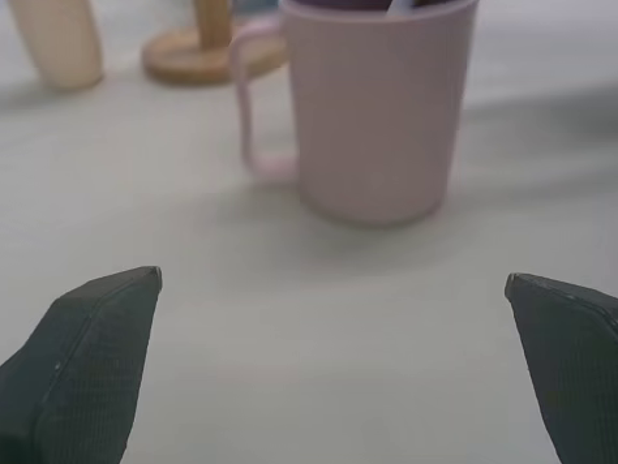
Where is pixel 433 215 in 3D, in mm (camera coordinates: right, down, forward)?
(59, -8, 247)

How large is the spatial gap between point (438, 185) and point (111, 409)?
0.192 metres

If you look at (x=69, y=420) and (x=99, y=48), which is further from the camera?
(x=99, y=48)

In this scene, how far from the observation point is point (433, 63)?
0.198 metres

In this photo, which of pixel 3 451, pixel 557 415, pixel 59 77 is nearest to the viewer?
pixel 3 451

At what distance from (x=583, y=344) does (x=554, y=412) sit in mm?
13

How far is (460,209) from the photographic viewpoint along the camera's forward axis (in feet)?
0.822

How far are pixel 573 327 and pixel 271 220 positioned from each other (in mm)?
181

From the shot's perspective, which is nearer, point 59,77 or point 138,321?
point 138,321

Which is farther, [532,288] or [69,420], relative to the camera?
[532,288]

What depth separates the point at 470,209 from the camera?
0.822ft

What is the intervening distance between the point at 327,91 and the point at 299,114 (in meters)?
0.024

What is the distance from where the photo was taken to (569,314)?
0.269 feet

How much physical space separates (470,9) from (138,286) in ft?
0.556

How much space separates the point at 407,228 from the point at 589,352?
167 millimetres

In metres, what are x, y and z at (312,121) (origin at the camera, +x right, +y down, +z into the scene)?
(0.001, -0.047, 0.223)

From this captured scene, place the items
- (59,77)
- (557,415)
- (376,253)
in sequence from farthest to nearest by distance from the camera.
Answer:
1. (59,77)
2. (376,253)
3. (557,415)

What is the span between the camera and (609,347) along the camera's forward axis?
0.071 m

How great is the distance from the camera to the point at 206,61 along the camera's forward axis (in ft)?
1.355

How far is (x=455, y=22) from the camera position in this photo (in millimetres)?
193

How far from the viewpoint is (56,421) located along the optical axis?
5.9 cm

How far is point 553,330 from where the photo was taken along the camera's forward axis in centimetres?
8.6

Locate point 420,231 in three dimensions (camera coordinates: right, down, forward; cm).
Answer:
(5.1, 0.0, 23.9)
